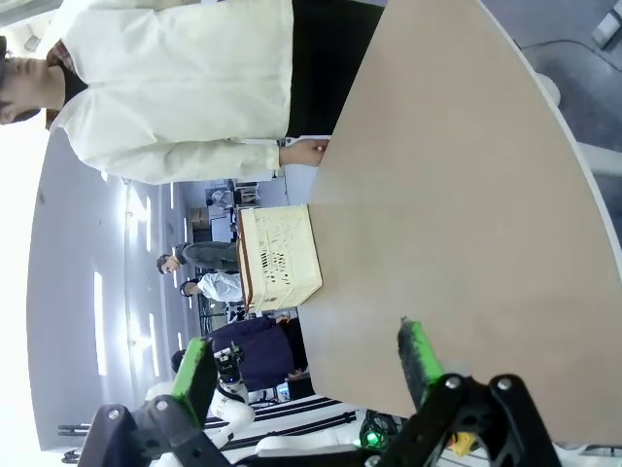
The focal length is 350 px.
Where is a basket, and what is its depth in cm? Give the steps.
Location: (277, 257)
Opposite edges: (239, 262), (314, 251)
Apparent size = sqrt((314 - 239)^2 + (262 - 251)^2) = 76 px
Real size ≈ 21.1 cm
Distance = focal length * real size / apparent size = 350 * 21.1 / 76 = 97.2 cm
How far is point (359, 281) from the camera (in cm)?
70.9
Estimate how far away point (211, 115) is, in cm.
78.0
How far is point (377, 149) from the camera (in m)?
0.560
